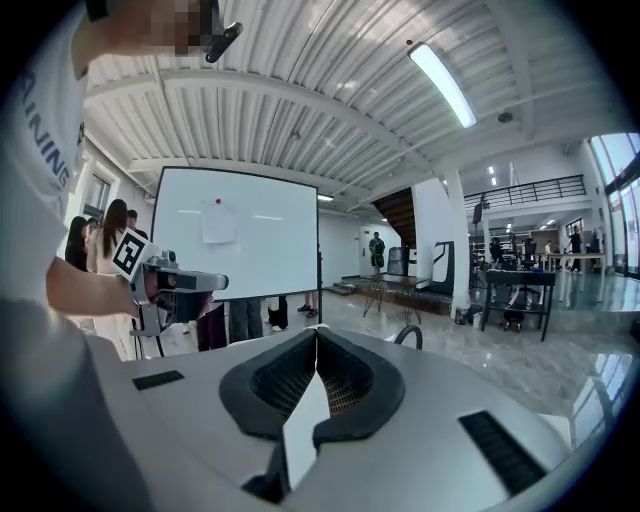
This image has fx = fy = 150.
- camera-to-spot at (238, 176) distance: 3.1 feet
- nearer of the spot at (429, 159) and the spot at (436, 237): the spot at (429, 159)
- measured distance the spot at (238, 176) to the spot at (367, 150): 7.7 feet
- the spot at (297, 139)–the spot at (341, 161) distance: 3.3 feet
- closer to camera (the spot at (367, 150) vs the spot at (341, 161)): the spot at (367, 150)
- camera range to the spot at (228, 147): 6.6 feet
